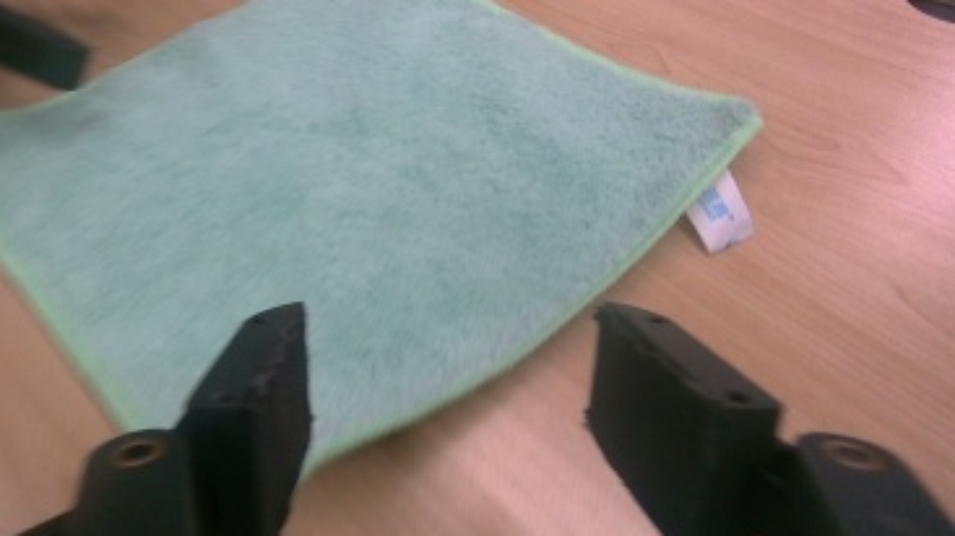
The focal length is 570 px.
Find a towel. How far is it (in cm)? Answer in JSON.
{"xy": [308, 196], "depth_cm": 22.8}
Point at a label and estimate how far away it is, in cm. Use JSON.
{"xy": [722, 212], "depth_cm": 21.0}
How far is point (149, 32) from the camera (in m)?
0.293
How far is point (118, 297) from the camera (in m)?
0.209
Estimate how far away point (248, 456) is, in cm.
7.1
